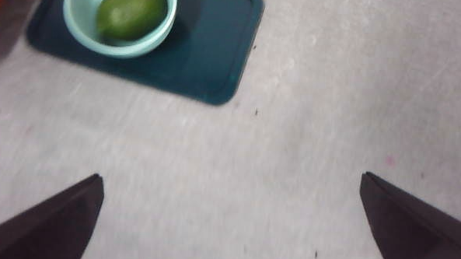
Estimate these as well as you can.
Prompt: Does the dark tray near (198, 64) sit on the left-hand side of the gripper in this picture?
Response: Yes.

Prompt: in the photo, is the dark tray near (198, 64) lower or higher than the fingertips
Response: Higher.

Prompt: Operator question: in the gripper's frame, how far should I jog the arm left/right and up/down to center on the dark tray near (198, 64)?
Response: Left 4.0 centimeters, down 4.1 centimeters.

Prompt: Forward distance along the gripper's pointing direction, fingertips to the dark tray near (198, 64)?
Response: 30.8 centimeters.

